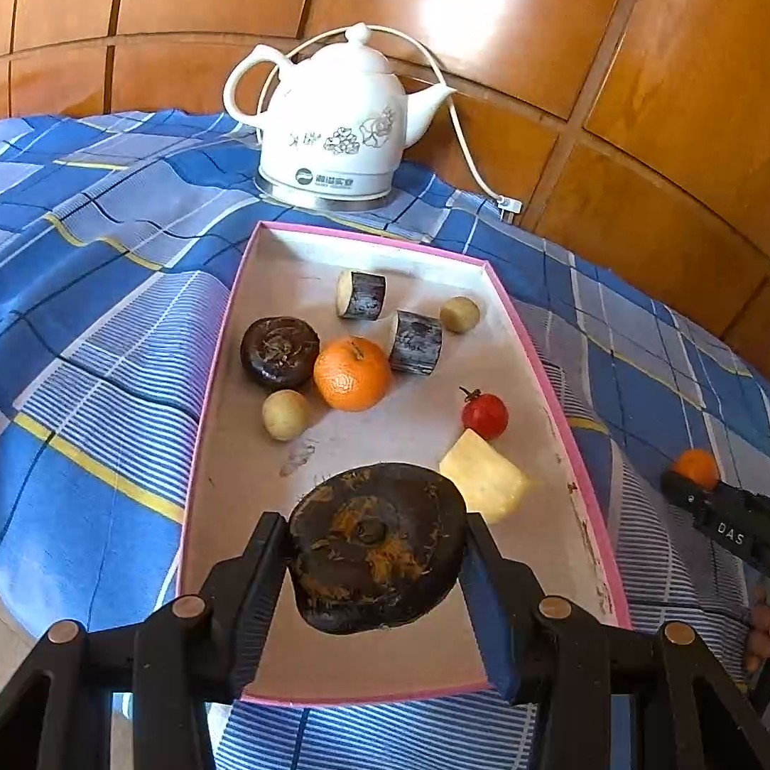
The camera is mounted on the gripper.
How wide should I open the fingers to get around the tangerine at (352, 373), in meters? about 0.040 m
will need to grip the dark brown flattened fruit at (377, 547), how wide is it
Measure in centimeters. about 4.4 cm
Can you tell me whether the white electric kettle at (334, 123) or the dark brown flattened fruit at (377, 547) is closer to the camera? the dark brown flattened fruit
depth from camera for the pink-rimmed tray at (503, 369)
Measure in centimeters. about 28.9 cm
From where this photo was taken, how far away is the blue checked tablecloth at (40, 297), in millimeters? about 218 mm
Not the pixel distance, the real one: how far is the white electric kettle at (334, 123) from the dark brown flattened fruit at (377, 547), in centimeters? about 38.3 cm
